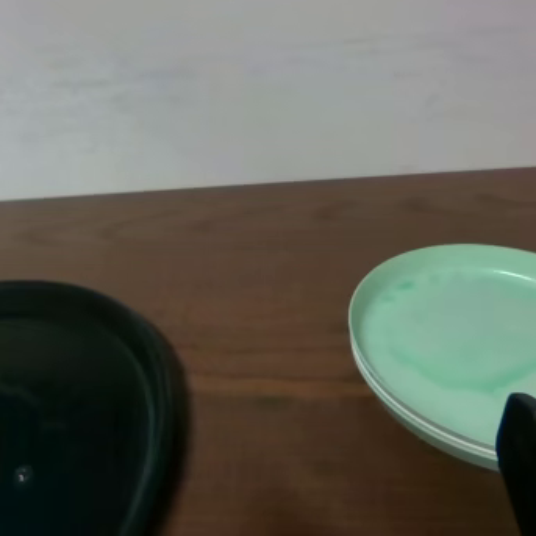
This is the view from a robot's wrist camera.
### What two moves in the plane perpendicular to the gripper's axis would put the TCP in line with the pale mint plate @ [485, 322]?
It's 16.6 cm to the right and 11.5 cm down in the gripper's frame.

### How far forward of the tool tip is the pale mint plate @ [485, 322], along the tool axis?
Around 22.3 cm forward.

